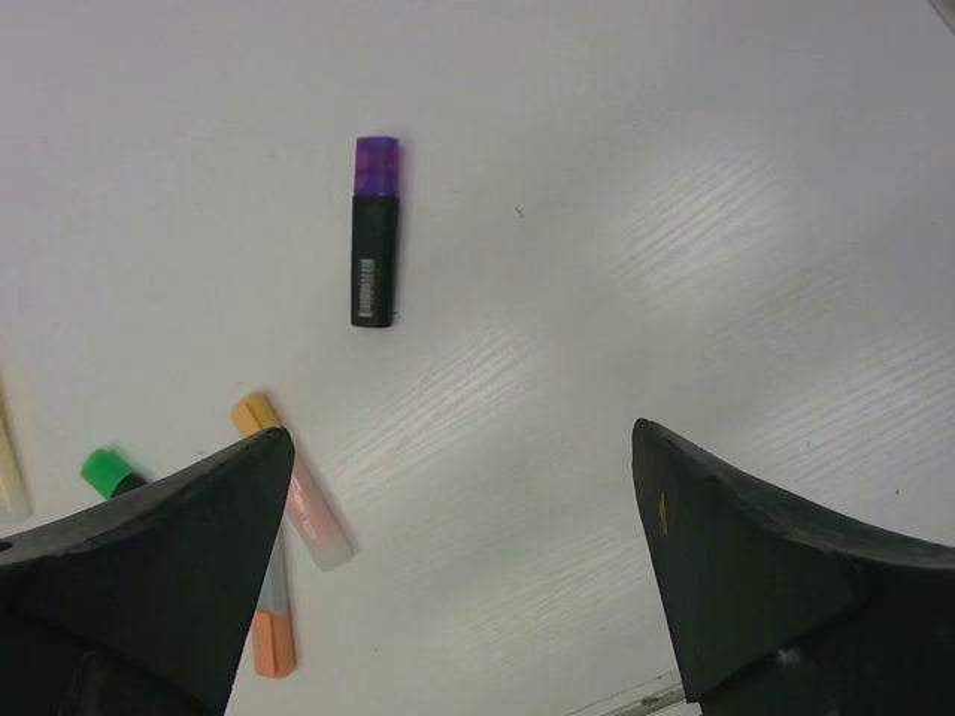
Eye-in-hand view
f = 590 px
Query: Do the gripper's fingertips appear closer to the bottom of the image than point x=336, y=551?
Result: No.
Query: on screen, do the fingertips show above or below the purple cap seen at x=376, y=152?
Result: Below.
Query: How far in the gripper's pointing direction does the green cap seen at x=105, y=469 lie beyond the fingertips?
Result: Around 12.1 centimeters.
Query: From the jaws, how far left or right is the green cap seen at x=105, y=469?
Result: 25.1 centimeters left.
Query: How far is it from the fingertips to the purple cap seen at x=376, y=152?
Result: Around 22.2 centimeters.
